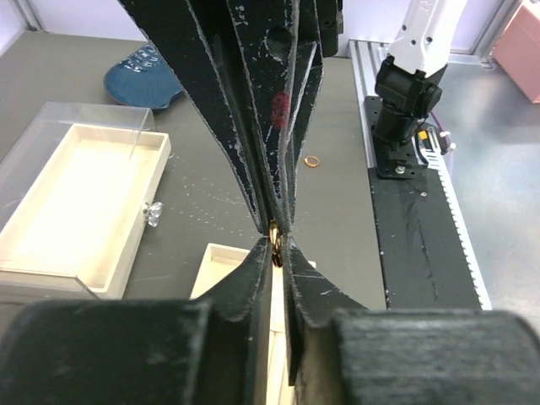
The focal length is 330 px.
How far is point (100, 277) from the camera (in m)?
0.330
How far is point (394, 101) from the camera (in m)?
0.479
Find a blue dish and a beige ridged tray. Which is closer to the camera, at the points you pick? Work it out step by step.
Blue dish: pixel (141, 80), depth ≈ 59.1 cm
Beige ridged tray: pixel (72, 234), depth ≈ 38.0 cm
Comparison: 38.0 < 59.1
Closer: beige ridged tray
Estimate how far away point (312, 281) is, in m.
0.093
